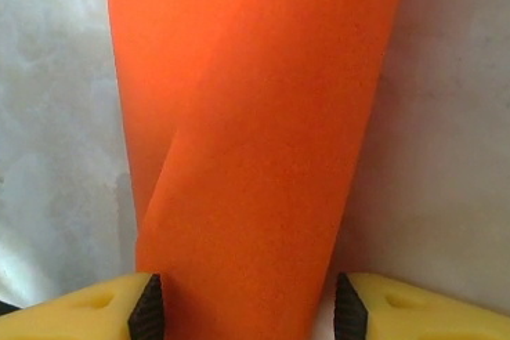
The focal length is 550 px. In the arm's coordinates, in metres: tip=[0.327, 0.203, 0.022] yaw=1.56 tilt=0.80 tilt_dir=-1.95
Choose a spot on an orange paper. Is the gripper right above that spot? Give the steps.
Orange paper: pixel (230, 89)
Where the gripper would land: (251, 299)
Offset right in the image ≈ 0.008 m (measured parallel to the ground, though from here the point appears left of the landing spot)
Offset up in the image ≈ 0.039 m
Image right, in the arm's axes = (cos(yaw), sin(yaw)) = (cos(1.56), sin(1.56)) = (0.011, 1.000)
Image up, in the arm's axes = (-sin(yaw), cos(yaw)) = (-1.000, 0.011)
Move = offset right * image right + offset up * image up = 0.008 * (0.011, 1.000) + 0.039 * (-1.000, 0.011) = (-0.039, 0.008) m
Goal = tip + move = (0.327, 0.203) + (-0.039, 0.008) = (0.288, 0.211) m
Length of the move = sqrt((-0.039)^2 + 0.008^2) = 0.040 m
Lined up (within 0.02 m)? 0.040 >= 0.02, so no
